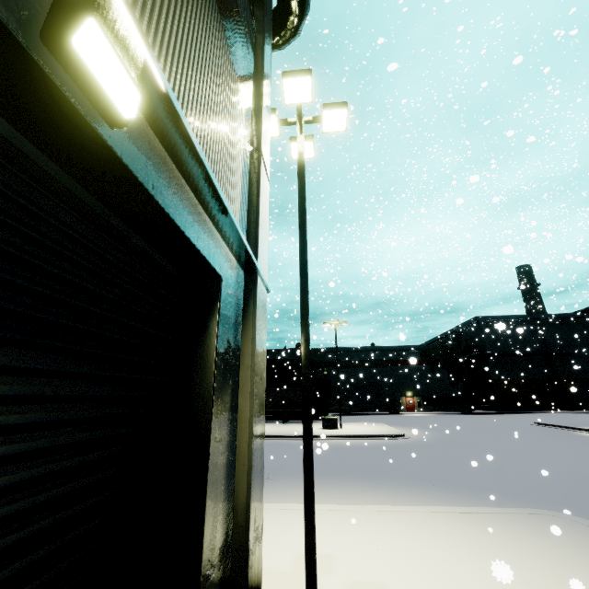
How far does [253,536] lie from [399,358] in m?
51.6

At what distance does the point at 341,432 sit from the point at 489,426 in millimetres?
16369

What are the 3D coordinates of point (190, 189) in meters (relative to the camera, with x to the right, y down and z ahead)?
(-0.99, -1.01, 2.82)

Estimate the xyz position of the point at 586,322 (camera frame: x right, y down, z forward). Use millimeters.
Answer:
(50385, 4840, 50781)

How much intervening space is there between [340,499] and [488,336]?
172 ft

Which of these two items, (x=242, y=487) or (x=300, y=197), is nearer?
(x=242, y=487)

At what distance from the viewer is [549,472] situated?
12.4 m

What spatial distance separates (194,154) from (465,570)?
7.66 metres

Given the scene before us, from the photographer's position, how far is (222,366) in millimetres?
3543

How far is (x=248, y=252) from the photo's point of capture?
13.4 feet

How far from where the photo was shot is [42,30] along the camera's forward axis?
4.29 feet

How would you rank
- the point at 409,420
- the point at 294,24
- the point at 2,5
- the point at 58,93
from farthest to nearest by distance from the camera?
the point at 409,420, the point at 294,24, the point at 58,93, the point at 2,5

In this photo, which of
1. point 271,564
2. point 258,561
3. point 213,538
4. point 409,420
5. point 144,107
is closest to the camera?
point 144,107

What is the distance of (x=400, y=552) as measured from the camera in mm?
5797

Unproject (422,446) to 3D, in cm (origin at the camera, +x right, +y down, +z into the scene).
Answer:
(819, 971, 1878)

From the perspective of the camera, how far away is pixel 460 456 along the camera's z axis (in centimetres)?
1569

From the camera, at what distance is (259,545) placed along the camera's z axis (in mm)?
4160

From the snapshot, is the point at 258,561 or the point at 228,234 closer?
the point at 228,234

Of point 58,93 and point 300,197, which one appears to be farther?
point 300,197

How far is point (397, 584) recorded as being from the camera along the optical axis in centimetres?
482

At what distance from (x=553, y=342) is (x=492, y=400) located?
14.5 meters

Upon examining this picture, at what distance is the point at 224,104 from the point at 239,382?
12.7 ft

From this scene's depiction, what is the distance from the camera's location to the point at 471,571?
5.16m
